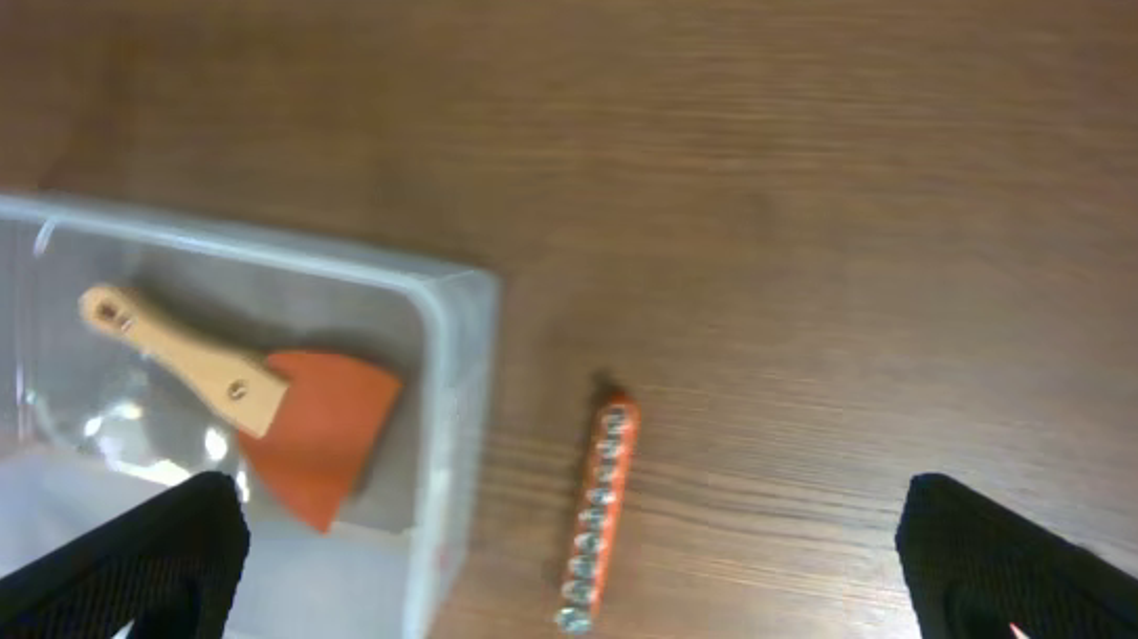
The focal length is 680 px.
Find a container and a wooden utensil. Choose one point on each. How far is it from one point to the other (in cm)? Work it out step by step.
Container: at (82, 430), depth: about 41.1 cm
Wooden utensil: at (307, 399), depth: about 35.9 cm
Gap across the image: about 16.1 cm
Depth gap = 41.1 - 35.9 = 5.2 cm
Total distance = sqrt(gap across the image^2 + depth gap^2) = sqrt(16.1^2 + 5.2^2) = 16.9 cm
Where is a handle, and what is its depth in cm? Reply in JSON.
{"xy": [227, 378], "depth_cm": 36.2}
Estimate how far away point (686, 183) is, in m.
0.32
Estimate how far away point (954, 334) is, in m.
0.30
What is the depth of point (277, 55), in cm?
35.5
